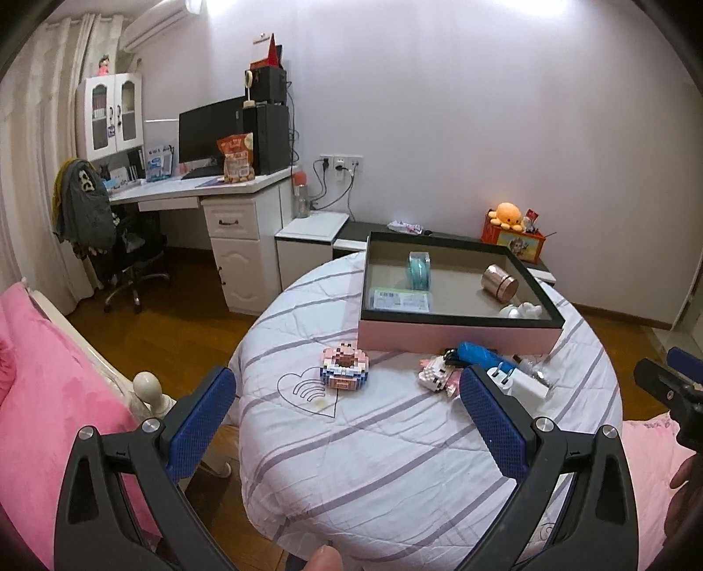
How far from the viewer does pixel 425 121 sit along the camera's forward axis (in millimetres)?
1176

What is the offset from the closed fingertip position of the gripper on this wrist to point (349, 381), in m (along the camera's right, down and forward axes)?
(0.005, 0.058, 0.130)

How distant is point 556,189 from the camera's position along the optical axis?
1.150m

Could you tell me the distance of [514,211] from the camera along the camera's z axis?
44.49 inches

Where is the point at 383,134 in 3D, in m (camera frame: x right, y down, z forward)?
(0.207, -0.829, 1.269)

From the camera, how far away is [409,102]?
113.8cm

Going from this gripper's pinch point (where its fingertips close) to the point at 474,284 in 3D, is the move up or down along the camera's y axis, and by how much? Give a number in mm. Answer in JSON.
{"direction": "up", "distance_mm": 42}

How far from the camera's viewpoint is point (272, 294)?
1.398 meters

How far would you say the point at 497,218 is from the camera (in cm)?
120.3

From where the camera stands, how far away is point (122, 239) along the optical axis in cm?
121.9

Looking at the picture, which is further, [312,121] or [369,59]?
[312,121]

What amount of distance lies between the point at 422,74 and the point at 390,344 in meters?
1.424

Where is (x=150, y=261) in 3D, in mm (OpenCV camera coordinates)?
(-1379, -195, 1547)

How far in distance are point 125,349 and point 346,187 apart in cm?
159.4

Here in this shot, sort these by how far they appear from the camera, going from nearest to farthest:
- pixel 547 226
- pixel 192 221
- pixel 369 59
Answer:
pixel 369 59 < pixel 547 226 < pixel 192 221

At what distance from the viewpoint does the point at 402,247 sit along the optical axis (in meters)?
0.487

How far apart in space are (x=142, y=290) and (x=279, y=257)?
1.198 metres

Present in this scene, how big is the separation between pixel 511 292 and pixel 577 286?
5.579ft

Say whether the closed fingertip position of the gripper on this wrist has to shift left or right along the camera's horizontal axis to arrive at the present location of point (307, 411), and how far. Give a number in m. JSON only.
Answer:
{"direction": "left", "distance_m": 0.036}

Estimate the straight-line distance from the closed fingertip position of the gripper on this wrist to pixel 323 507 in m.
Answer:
0.148

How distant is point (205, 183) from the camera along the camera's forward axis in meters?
1.158

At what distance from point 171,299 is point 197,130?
1.103 m

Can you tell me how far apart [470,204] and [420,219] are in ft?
1.007

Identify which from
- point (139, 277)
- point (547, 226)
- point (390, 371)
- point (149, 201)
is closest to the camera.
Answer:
point (390, 371)

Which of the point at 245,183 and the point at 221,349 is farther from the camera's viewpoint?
the point at 221,349

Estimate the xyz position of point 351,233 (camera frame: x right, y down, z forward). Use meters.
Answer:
(0.035, -0.290, 1.402)

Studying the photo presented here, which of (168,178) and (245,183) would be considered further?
(168,178)
